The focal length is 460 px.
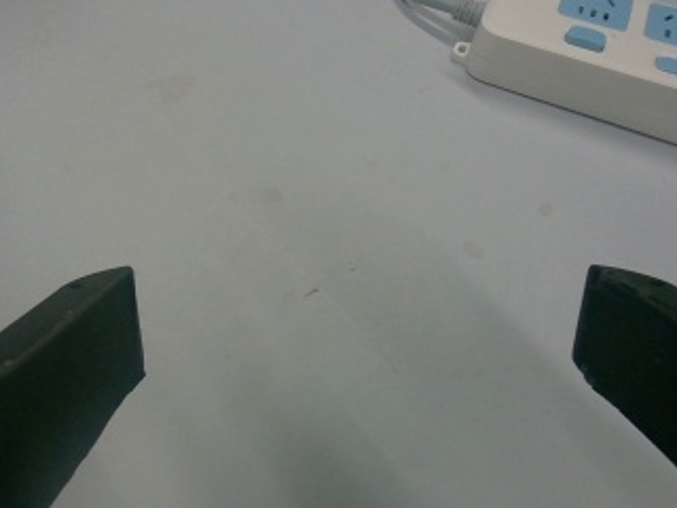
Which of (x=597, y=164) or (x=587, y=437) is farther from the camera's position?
(x=597, y=164)

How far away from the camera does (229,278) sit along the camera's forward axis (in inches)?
7.08

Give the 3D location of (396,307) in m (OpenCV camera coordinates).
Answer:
(0.022, 0.021, 0.179)

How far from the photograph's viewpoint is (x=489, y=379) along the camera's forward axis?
16.7 cm

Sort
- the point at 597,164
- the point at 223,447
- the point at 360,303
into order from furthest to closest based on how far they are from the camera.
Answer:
the point at 597,164, the point at 360,303, the point at 223,447

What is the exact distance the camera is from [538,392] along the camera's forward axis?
0.166 metres

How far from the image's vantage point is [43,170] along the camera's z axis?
0.658 ft

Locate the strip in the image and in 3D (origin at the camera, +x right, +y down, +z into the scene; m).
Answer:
(631, 64), at (0.137, -0.089, 0.221)

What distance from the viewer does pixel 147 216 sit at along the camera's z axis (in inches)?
7.55

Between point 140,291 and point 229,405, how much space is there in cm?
5.7

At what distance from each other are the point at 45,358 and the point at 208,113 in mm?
185

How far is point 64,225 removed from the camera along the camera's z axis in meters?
0.187

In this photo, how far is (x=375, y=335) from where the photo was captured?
172mm

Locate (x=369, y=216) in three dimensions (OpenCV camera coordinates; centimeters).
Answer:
(1.3, -1.6, 20.0)

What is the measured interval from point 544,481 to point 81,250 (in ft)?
0.619

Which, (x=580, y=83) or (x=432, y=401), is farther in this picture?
(x=580, y=83)

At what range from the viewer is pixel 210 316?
171 mm

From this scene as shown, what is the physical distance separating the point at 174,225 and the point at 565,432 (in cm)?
16.6
